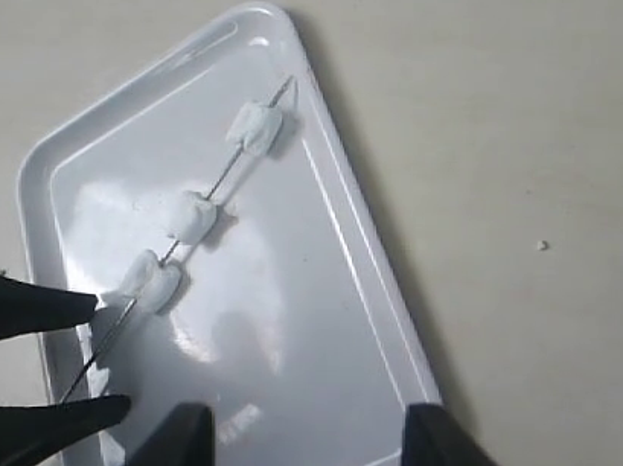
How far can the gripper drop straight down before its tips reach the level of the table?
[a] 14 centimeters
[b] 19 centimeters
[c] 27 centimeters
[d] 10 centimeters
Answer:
b
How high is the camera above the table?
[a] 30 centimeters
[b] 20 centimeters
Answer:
a
